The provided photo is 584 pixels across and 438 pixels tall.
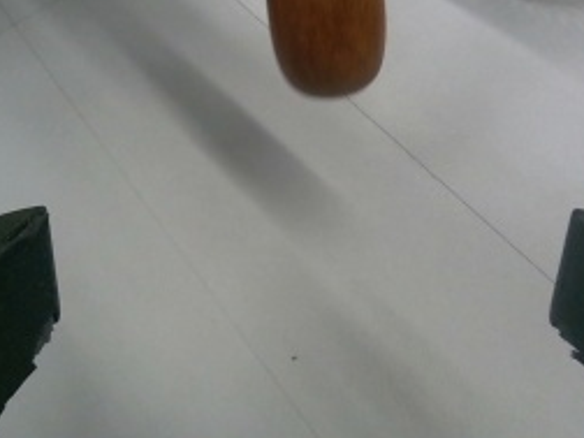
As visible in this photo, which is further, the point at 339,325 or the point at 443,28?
the point at 443,28

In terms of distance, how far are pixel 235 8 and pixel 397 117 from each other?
3.83 inches

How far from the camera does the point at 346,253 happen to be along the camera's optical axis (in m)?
0.18

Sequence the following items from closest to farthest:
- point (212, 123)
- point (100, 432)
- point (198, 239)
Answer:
point (100, 432)
point (198, 239)
point (212, 123)

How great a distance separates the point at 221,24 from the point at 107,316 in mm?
142

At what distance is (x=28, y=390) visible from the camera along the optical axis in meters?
0.17

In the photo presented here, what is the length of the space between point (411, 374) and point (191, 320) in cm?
7.5

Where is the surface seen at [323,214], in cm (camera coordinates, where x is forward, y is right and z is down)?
(19.0, 1.1, -0.2)

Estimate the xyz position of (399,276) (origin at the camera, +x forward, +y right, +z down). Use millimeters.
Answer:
(178, 37, 20)

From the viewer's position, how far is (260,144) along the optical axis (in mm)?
204

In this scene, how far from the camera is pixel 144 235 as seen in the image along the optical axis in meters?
0.19

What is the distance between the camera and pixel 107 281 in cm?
18.3

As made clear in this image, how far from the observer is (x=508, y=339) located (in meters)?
0.17

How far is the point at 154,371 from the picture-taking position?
0.554 feet

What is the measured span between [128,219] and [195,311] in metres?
0.05

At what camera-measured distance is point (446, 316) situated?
0.17 meters

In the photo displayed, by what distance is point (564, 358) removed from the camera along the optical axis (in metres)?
0.17

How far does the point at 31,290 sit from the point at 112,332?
0.10 m

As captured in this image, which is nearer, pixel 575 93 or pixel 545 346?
pixel 545 346

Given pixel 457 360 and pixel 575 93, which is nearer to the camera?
pixel 457 360

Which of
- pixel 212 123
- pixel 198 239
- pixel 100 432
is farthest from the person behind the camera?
pixel 212 123

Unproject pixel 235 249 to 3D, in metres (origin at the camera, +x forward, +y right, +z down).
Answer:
(0.185, -0.021, 0.011)

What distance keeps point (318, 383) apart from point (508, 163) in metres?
0.11
